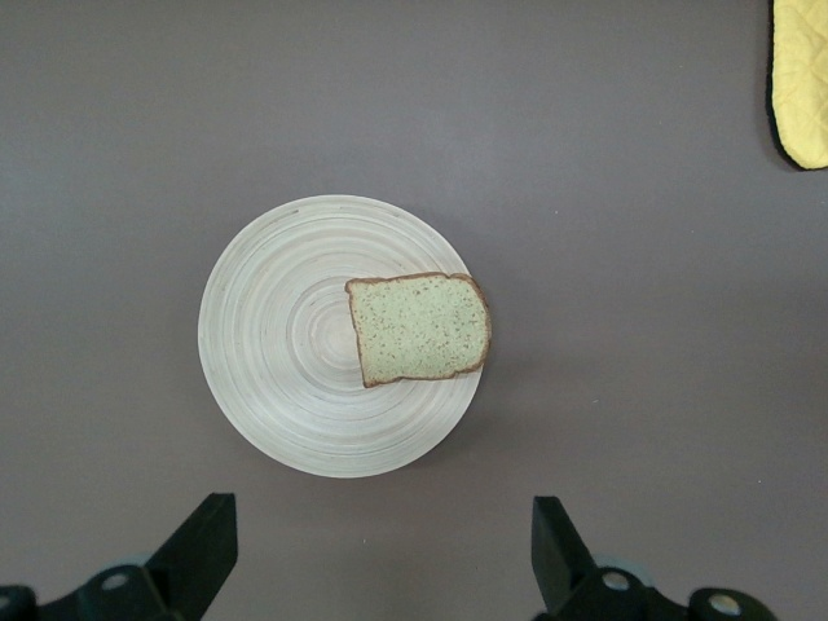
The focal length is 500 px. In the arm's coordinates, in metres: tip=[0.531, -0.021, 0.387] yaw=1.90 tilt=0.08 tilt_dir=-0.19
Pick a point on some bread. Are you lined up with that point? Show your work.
Bread: pixel (421, 324)
Spot straight below the gripper: (421, 323)
Offset right in the image ≈ 0.000 m
Offset up in the image ≈ -0.001 m
Image right, in the arm's axes = (cos(yaw), sin(yaw)) = (cos(1.90), sin(1.90)) = (-0.323, 0.946)
Image up, in the arm's axes = (-sin(yaw), cos(yaw)) = (-0.946, -0.323)
Move = offset right · image right + offset up · image up = 0.000 · (-0.323, 0.946) + (-0.001) · (-0.946, -0.323) = (0.001, 0.000) m
Goal = tip + move = (0.531, -0.021) + (0.001, 0.000) = (0.532, -0.021) m
Length of the move = √(0.001² + 0.000²) = 0.001 m
Lined up (within 0.02 m)? 0.001 < 0.02, so yes
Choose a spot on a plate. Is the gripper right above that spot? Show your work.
Plate: pixel (277, 337)
Spot straight below the gripper: (421, 323)
Offset right in the image ≈ -0.160 m
Offset up in the image ≈ -0.018 m
Image right, in the arm's axes = (cos(yaw), sin(yaw)) = (cos(1.90), sin(1.90)) = (-0.323, 0.946)
Image up, in the arm's axes = (-sin(yaw), cos(yaw)) = (-0.946, -0.323)
Move = offset right · image right + offset up · image up = -0.160 · (-0.323, 0.946) + (-0.018) · (-0.946, -0.323) = (0.069, -0.146) m
Goal = tip + move = (0.531, -0.021) + (0.069, -0.146) = (0.600, -0.167) m
Length of the move = √(0.069² + (-0.146)²) = 0.161 m
Lined up (within 0.02 m)? 0.161 ≥ 0.02, so no
